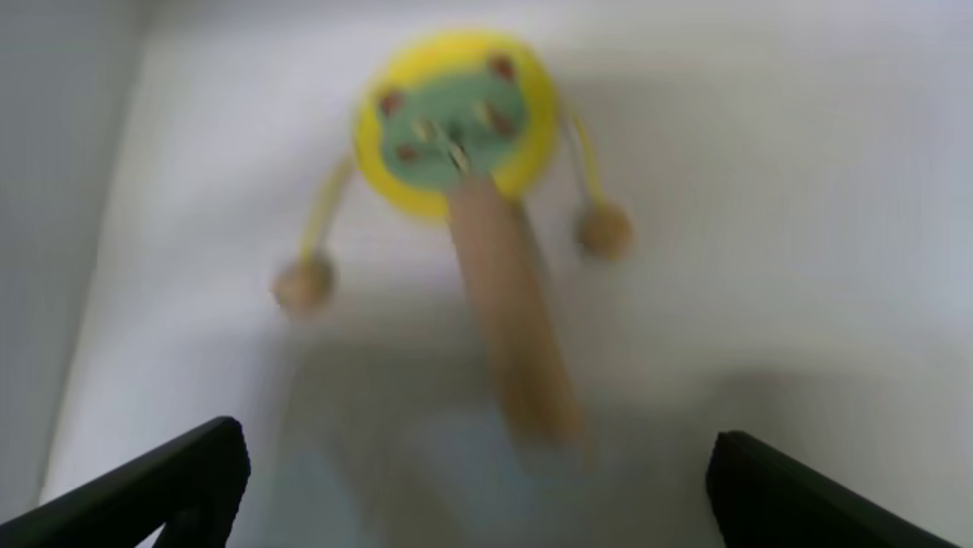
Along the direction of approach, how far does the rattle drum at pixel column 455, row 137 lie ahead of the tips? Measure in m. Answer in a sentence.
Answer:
The approach-axis offset between the TCP and the rattle drum at pixel column 455, row 137 is 0.062 metres.
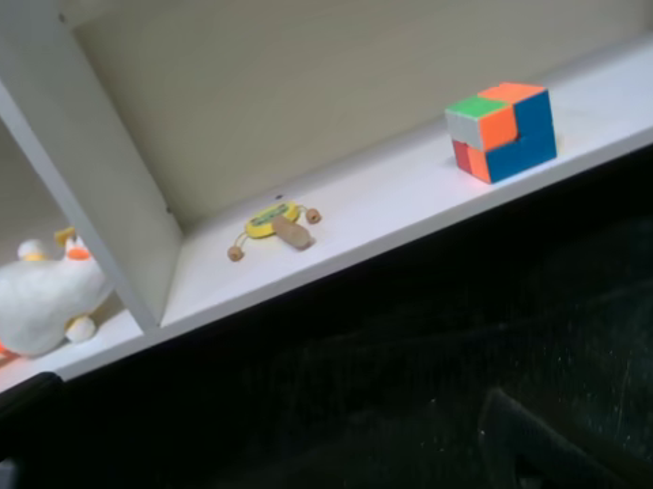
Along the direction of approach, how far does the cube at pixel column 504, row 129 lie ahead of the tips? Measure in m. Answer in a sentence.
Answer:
The approach-axis offset between the TCP and the cube at pixel column 504, row 129 is 0.227 metres.
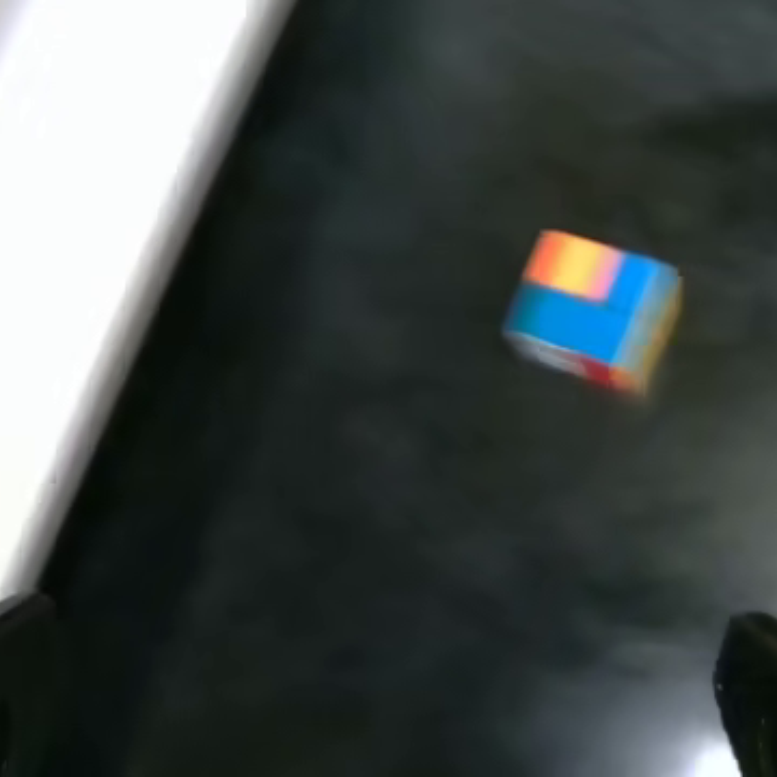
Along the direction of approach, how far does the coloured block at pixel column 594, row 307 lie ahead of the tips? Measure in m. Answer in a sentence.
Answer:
The approach-axis offset between the TCP and the coloured block at pixel column 594, row 307 is 0.221 metres.
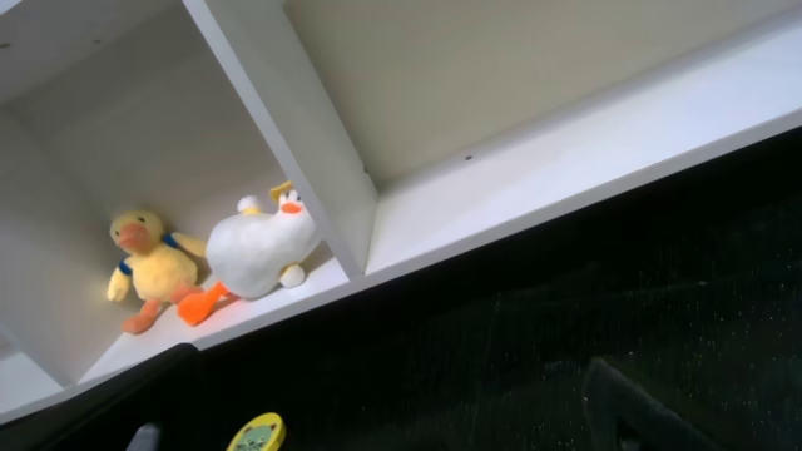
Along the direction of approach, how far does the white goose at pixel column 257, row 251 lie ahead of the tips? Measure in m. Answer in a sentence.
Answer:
The approach-axis offset between the TCP and the white goose at pixel column 257, row 251 is 0.221 metres.
